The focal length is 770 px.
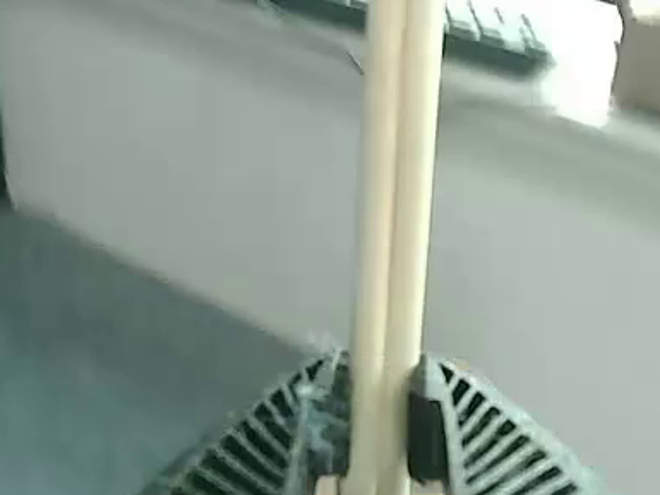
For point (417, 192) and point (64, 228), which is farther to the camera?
point (64, 228)

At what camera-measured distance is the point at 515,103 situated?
18.67 inches

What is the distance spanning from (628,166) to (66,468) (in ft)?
1.297

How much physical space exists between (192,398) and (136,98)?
0.826 ft

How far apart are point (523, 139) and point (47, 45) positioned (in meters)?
0.425

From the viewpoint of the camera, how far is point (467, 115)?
496mm

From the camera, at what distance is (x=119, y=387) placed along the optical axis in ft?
1.883

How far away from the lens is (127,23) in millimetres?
622

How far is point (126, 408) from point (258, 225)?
0.574ft

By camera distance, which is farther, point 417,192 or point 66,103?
point 66,103

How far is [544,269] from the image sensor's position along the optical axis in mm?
520

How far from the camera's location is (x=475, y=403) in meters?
0.110

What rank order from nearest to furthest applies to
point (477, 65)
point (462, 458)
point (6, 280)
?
point (462, 458) → point (477, 65) → point (6, 280)

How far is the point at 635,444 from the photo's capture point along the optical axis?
0.539m

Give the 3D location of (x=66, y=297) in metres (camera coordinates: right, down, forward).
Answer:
(-0.208, 0.039, 0.653)

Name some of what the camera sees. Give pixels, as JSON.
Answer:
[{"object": "window sill", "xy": [595, 137]}]

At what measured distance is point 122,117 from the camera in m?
0.674

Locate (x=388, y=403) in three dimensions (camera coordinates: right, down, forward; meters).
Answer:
(0.009, 0.025, 0.125)
